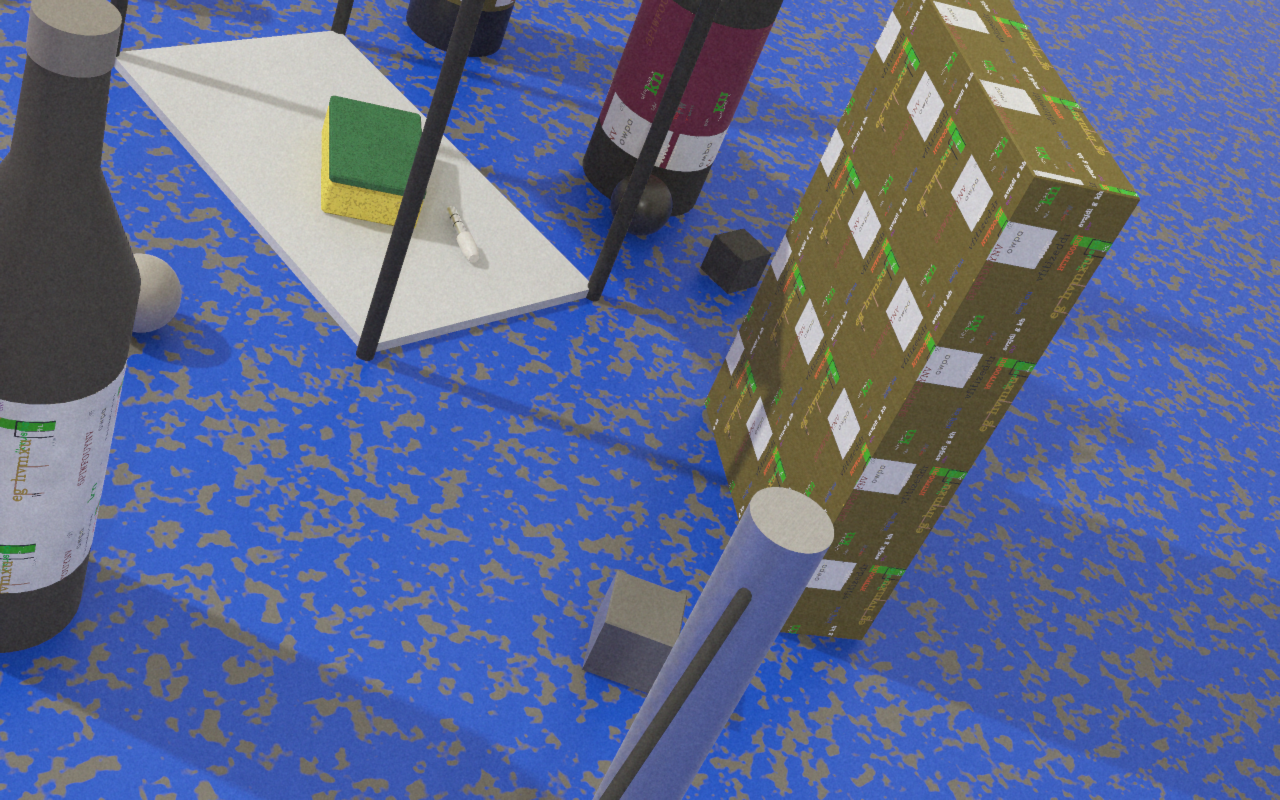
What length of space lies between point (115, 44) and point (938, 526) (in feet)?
2.003

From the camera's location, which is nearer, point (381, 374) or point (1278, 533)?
point (381, 374)

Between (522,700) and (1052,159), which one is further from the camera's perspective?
(522,700)

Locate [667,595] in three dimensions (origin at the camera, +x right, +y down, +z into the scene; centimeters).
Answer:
(1.4, 9.9, 84.5)

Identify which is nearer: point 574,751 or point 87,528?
point 87,528

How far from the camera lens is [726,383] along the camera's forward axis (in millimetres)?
1011

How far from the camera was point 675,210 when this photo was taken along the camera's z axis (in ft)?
3.904

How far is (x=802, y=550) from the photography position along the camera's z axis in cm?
36.8

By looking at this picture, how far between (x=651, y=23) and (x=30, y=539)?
582 millimetres

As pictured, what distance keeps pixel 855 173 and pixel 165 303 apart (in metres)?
0.376

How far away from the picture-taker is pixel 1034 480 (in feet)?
3.604

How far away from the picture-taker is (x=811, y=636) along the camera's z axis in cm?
91.5

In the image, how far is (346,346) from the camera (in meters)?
0.966

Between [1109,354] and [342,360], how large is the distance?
0.603m

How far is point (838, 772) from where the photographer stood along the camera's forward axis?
2.778 ft

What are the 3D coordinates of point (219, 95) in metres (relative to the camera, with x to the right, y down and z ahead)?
(-0.278, -0.201, 1.103)

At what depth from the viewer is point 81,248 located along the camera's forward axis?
61.8 cm
